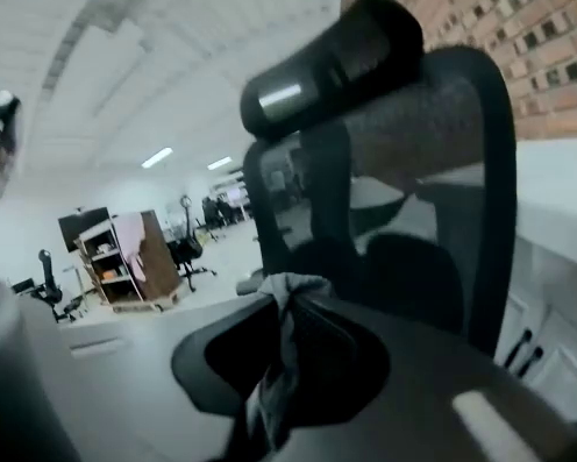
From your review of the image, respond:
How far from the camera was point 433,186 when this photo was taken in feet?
0.625

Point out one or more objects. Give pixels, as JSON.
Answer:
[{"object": "grey cloth", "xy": [263, 410]}]

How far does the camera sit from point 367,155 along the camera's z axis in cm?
25.1

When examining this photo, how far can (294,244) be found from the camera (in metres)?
0.354

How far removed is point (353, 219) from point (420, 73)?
25.1 centimetres

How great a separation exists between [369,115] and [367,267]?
25.0 centimetres

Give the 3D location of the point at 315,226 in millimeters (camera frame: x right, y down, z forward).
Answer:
(50, -8, 320)

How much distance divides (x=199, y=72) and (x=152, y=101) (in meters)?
0.964

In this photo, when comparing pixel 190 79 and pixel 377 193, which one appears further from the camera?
pixel 190 79

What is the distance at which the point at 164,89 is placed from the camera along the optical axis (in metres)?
1.805

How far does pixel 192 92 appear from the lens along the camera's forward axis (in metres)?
2.188

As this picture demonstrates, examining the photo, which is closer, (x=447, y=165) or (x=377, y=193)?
(x=447, y=165)

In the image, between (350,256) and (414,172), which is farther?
(350,256)

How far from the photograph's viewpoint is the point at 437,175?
0.599 ft

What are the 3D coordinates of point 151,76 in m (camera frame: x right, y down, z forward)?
(-1.906, -2.039, 1.441)

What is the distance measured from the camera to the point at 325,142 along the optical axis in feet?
0.954

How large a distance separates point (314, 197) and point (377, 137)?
0.486ft

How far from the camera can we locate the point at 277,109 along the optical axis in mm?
296
